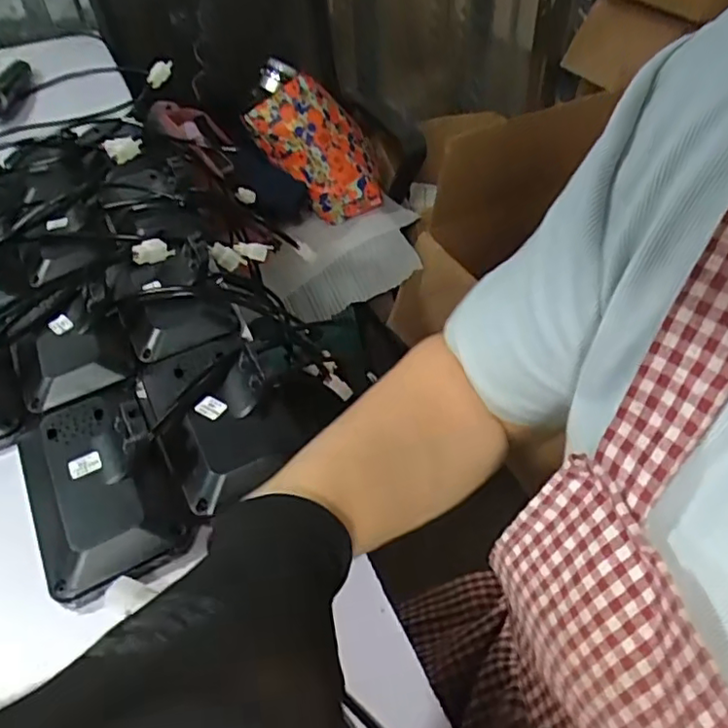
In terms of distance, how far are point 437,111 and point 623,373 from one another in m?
1.522

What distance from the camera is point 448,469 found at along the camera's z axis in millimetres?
339

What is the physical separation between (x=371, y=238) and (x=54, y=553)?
92.2cm

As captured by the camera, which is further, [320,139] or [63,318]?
[320,139]

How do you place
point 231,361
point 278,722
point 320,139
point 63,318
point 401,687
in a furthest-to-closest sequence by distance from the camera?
point 320,139, point 63,318, point 231,361, point 401,687, point 278,722

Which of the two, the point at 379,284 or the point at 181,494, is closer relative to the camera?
the point at 181,494

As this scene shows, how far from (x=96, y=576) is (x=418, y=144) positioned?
1073 millimetres

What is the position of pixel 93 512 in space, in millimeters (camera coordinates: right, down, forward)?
(-172, 95, 395)

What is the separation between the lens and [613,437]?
234 millimetres

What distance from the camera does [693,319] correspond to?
211mm

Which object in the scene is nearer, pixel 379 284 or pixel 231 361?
pixel 231 361

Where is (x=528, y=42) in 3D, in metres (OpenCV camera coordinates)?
(0.437, -0.855, 1.670)

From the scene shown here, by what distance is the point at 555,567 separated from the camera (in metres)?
0.255

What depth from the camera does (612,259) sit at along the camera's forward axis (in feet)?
0.816

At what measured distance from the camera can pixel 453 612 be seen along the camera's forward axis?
518 mm

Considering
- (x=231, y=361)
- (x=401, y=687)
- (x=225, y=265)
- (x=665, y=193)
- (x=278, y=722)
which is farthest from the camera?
(x=225, y=265)

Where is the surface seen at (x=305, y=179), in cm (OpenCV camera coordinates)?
(-11.3, -35.2, 119.0)

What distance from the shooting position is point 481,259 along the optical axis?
1.200 metres

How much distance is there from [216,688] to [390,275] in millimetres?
1049

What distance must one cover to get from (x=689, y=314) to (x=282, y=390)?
1.064 ft

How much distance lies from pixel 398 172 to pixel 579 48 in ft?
1.980

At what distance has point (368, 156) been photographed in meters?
1.185

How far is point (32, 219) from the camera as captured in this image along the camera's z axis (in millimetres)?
636
